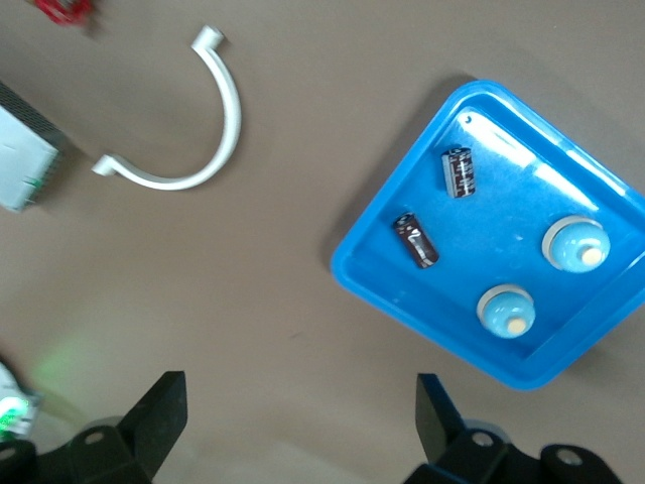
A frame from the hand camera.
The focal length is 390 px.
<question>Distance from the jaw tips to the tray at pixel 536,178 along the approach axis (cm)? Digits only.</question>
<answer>27.5</answer>
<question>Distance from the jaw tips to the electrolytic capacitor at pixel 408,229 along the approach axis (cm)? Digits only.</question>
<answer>27.1</answer>
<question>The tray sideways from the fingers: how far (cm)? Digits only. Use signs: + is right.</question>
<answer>24.2</answer>
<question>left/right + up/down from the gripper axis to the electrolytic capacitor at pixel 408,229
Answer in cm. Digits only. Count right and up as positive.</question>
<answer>10.1, 5.7</answer>
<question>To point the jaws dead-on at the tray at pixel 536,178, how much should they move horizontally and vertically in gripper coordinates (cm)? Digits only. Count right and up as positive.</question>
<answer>24.2, 11.3</answer>
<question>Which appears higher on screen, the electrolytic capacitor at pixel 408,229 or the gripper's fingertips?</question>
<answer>the electrolytic capacitor at pixel 408,229</answer>
